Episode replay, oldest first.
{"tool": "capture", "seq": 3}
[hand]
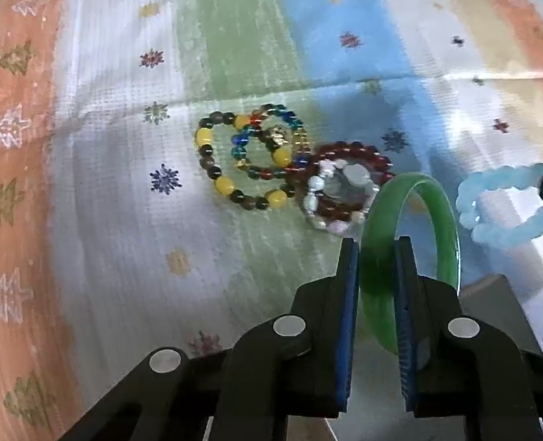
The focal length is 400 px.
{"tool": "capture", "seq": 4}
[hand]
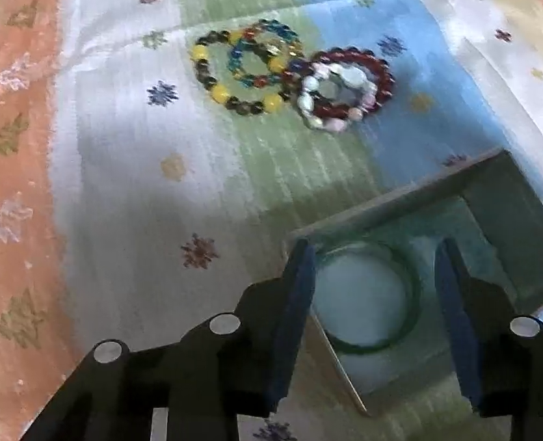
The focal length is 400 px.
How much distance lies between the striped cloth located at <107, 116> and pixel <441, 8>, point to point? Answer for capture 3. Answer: Approx. 40.0 centimeters
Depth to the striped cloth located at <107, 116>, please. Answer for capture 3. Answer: Approx. 29.2 centimeters
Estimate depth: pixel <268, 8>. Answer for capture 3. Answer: Approx. 35.7 centimeters
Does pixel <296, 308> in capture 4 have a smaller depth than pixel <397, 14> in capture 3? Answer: Yes
